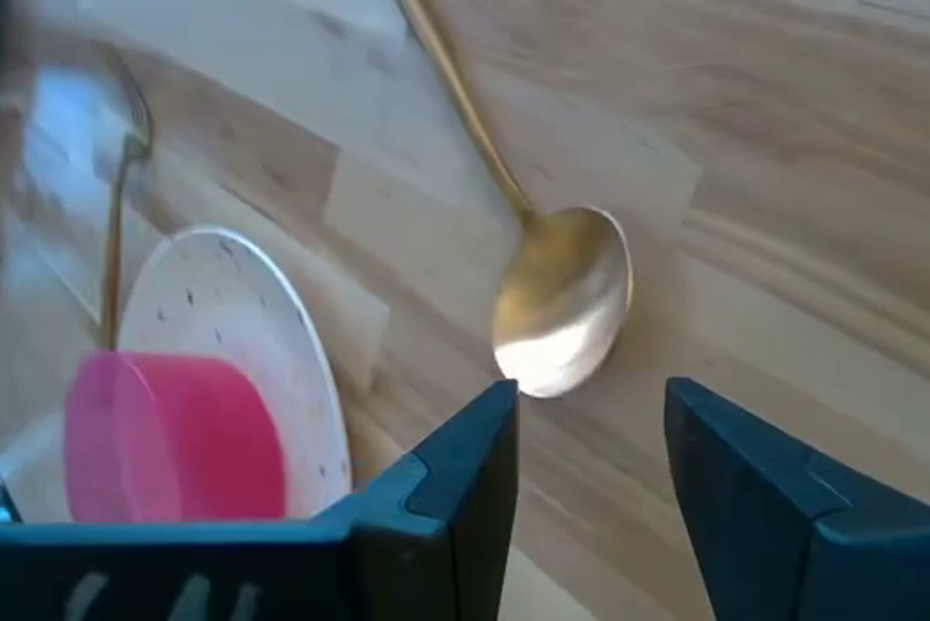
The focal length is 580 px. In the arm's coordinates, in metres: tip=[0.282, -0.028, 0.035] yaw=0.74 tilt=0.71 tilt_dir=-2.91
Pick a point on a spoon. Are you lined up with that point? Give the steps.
Spoon: at (561, 310)
Going straight down, the gripper lands at: (687, 373)
Error right in the picture: about -0.035 m
Error up in the picture: about 0.015 m
Picture right, in the arm's axes = (cos(yaw), sin(yaw)) = (cos(0.74), sin(0.74)) = (0.738, 0.674)
Picture up, in the arm's axes = (-sin(yaw), cos(yaw)) = (-0.674, 0.738)
Move = error right * picture right + error up * picture up = -0.035 * (0.738, 0.674) + 0.015 * (-0.674, 0.738) = (-0.036, -0.013) m
Target = tip + move = (0.282, -0.028) + (-0.036, -0.013) = (0.246, -0.041) m
Distance to move = sqrt((-0.036)^2 + (-0.013)^2) = 0.038 m
Lined up (within 0.02 m)? 0.038 >= 0.02, so no
